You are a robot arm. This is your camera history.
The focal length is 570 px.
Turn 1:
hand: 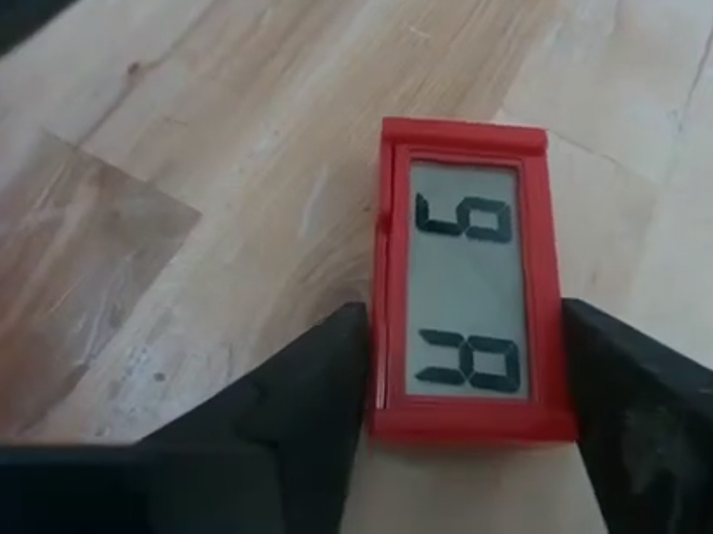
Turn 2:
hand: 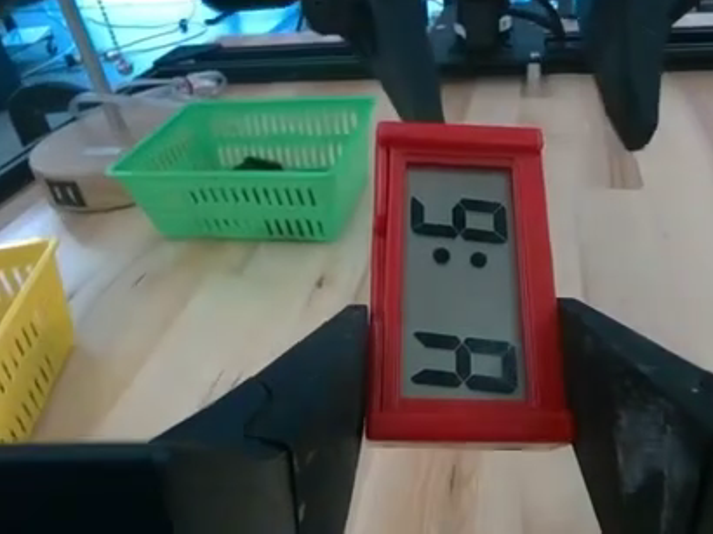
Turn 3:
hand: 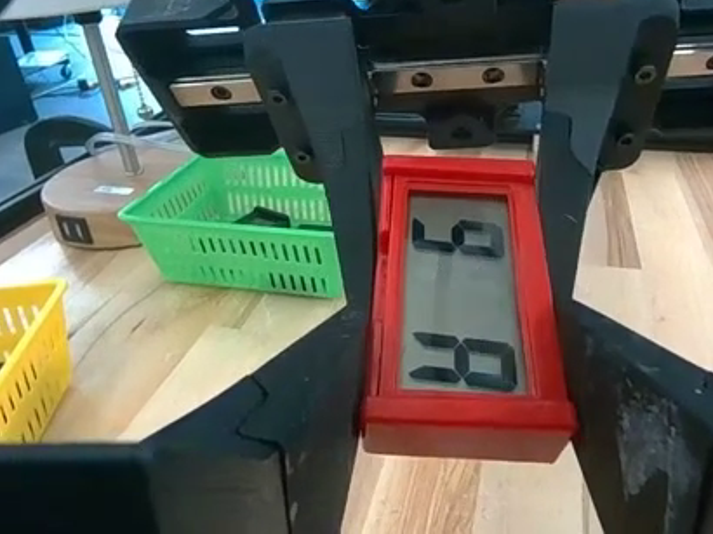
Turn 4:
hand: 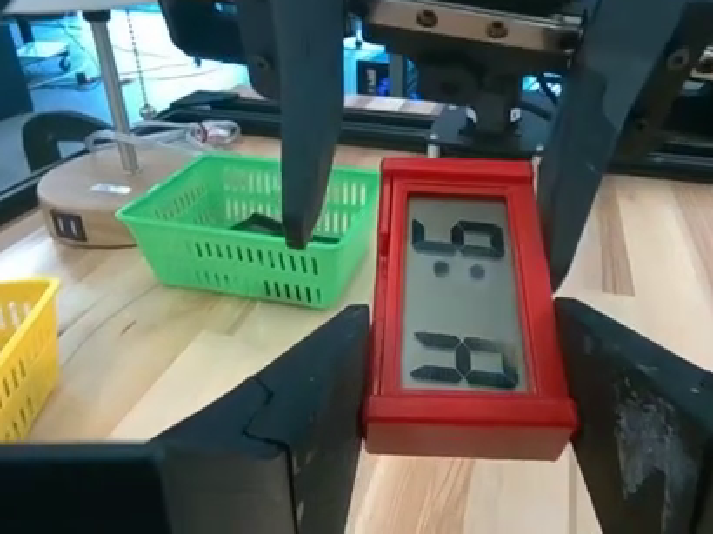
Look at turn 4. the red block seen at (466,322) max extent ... 6.0 centimeters
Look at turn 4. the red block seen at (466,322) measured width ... 3.3 centimeters
